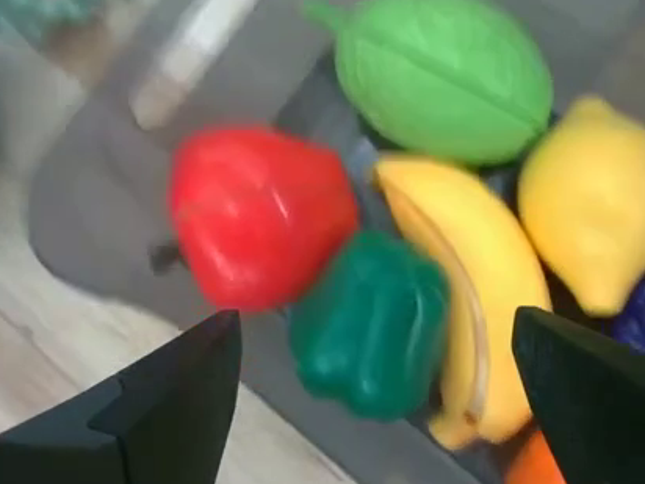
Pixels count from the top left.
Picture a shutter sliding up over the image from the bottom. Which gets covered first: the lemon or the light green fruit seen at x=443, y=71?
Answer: the lemon
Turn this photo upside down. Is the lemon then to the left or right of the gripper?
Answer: left
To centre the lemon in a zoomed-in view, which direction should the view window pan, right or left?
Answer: right
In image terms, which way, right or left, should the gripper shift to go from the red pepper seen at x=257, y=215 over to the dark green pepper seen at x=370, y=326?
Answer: right
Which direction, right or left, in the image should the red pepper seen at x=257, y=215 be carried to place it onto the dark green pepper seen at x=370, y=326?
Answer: right
